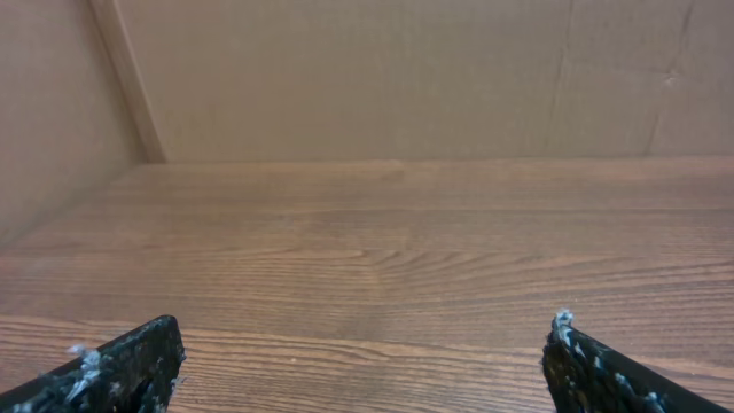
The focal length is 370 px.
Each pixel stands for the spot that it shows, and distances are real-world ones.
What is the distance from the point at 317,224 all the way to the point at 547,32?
0.409 m

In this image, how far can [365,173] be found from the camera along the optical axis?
0.589 m

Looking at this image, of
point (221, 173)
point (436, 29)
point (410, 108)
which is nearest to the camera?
point (436, 29)

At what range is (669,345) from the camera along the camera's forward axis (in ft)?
0.912

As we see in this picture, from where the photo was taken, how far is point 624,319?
30.2 centimetres

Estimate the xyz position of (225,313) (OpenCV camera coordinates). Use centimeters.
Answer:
(-13.4, 10.0, 34.9)

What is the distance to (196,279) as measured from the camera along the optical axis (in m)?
0.397

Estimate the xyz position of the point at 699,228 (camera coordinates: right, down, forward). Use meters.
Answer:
(0.356, 0.023, 0.397)

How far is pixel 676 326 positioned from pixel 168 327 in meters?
0.362

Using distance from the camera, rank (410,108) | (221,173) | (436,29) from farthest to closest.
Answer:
1. (221,173)
2. (410,108)
3. (436,29)

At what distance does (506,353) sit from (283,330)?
18.4 cm

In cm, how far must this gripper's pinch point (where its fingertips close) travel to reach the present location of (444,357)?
21.7

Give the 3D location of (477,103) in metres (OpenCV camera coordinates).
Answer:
(0.168, -0.158, 0.570)

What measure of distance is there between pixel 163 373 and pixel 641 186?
1.878ft

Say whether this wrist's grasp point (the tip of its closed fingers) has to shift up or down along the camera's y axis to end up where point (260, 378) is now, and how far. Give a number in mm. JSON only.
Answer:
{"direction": "down", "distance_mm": 98}

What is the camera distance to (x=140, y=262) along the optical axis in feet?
1.424

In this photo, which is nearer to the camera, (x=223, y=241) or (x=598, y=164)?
(x=223, y=241)

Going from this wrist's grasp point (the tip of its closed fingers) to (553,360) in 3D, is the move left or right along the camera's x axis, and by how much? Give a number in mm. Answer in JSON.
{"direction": "right", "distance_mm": 47}

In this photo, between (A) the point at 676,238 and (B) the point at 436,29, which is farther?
(B) the point at 436,29

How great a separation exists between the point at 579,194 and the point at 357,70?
362mm

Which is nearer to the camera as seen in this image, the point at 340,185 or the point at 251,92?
the point at 340,185

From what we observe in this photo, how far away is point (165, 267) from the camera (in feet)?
1.380

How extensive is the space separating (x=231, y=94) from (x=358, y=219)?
13.28 inches

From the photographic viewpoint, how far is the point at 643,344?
0.281 meters

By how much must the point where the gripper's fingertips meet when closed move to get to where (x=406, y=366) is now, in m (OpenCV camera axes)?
(0.030, 0.088, 0.188)

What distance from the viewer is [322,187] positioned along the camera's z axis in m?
0.561

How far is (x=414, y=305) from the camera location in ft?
1.104
